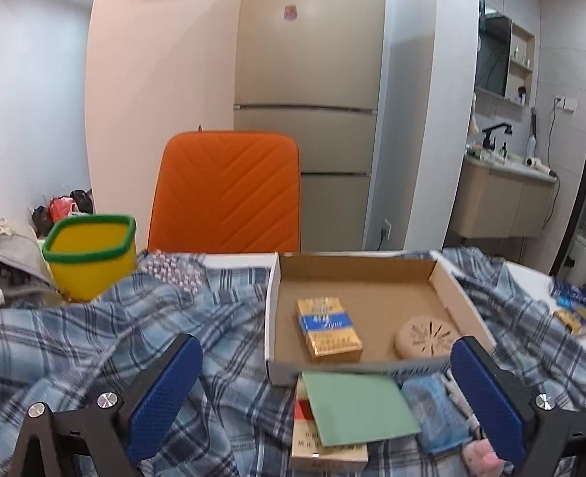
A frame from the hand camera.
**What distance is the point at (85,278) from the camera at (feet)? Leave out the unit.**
1.0

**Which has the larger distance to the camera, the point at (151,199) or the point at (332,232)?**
point at (151,199)

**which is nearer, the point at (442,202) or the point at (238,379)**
point at (238,379)

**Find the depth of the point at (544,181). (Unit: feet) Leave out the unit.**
4.1

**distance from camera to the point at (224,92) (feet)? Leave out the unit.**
4.4

